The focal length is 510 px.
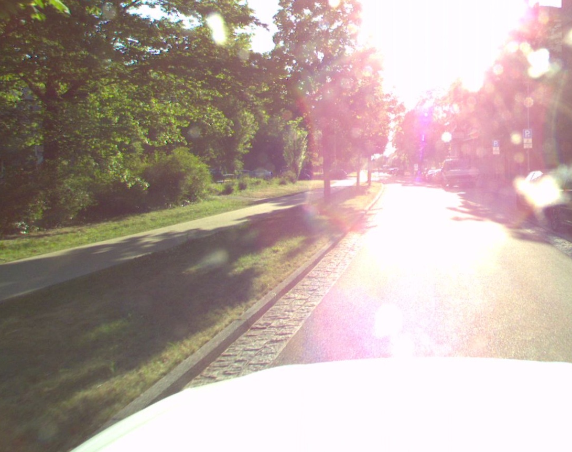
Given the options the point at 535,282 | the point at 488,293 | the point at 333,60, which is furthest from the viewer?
the point at 333,60

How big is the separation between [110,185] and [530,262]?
11.9 metres

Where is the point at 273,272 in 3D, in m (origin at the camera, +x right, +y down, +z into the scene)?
(-0.11, 0.72, 8.64)

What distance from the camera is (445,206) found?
1890cm

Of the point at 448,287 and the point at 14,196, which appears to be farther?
the point at 14,196

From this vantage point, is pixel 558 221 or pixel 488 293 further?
pixel 558 221

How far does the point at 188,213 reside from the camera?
63.2ft

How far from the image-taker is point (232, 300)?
710cm

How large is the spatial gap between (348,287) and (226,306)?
5.72 feet

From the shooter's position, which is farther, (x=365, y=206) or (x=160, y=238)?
(x=365, y=206)

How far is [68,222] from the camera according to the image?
1405 centimetres

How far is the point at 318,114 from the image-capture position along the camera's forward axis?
54.3ft

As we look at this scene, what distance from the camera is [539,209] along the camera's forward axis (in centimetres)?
1339

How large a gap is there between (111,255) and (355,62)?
9531 millimetres

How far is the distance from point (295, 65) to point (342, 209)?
17.4 feet

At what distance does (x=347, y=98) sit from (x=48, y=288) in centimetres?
1117

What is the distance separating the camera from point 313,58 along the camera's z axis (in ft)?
55.8

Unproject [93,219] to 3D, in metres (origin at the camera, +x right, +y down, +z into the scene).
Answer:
(-5.08, -0.27, 16.18)

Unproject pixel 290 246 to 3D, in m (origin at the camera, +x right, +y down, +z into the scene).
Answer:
(0.19, 0.41, 11.05)

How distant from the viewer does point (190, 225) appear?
51.8ft

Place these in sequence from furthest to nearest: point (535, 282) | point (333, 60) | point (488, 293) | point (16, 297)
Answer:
point (333, 60) → point (16, 297) → point (535, 282) → point (488, 293)

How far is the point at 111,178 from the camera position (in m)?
14.9

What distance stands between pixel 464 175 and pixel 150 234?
26.3 metres
